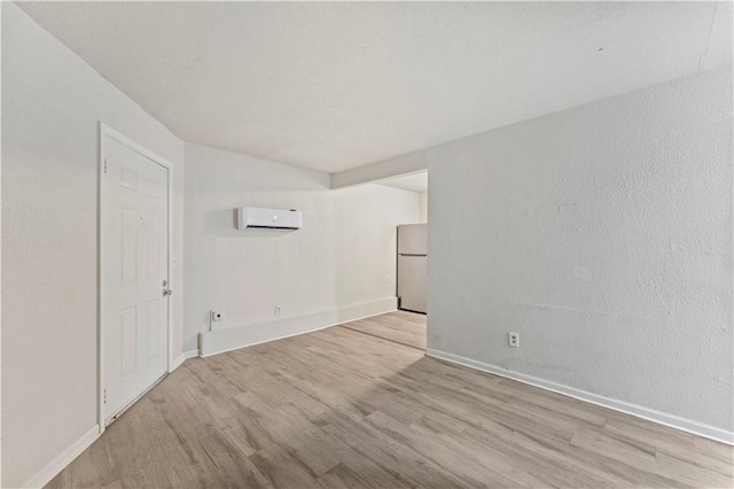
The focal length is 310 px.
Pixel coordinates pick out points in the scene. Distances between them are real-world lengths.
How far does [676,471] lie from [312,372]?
262 cm

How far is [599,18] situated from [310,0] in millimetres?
1464

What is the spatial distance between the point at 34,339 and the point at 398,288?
515cm

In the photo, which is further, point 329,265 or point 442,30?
point 329,265

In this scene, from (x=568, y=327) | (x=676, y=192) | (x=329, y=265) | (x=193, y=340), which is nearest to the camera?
(x=676, y=192)

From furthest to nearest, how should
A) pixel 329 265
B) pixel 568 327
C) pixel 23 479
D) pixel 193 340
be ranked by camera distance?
1. pixel 329 265
2. pixel 193 340
3. pixel 568 327
4. pixel 23 479

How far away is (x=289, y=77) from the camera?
2.08 meters

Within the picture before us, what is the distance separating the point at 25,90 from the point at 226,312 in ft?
8.78

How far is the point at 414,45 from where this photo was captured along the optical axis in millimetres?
1753

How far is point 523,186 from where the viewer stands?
2.83 m

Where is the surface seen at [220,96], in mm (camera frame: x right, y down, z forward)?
(-1127, -1136, 2354)

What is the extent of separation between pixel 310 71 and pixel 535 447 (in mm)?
2778

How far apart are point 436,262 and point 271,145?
7.57ft

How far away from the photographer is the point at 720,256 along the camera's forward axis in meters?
1.97

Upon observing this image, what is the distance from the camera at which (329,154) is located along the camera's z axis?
3828 mm

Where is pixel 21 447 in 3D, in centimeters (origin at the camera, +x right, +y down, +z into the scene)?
(-168, 98, 148)

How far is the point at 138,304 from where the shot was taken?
99.1 inches

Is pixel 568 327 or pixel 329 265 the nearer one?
pixel 568 327

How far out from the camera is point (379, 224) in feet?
18.8

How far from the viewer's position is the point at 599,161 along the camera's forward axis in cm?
242

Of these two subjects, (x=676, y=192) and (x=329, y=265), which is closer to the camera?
(x=676, y=192)

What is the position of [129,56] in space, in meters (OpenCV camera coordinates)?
(-1.45, -1.14, 1.86)

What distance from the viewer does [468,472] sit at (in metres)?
1.68
